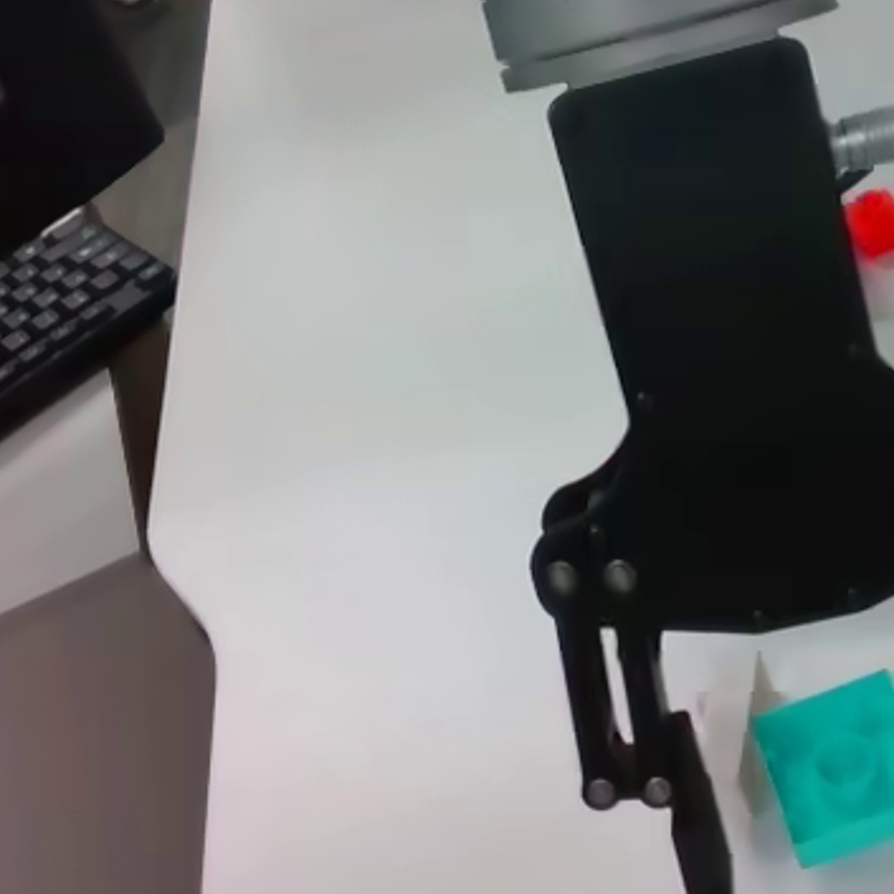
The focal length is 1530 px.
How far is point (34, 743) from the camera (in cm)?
68.1
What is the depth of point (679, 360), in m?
0.23
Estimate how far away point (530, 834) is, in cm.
33.1
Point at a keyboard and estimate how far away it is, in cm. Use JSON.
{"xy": [41, 322], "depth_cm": 85.5}
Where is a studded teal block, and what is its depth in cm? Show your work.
Position in the image: (847, 761)
Edges: (823, 691), (877, 841)
Span in pixels = √((877 − 823)² + (841 − 691)²) = 159 px
Actual span ≈ 3.3 cm
Depth = focal length × actual span ÷ span in pixels = 1530 × 3.3 ÷ 159 = 31.8 cm
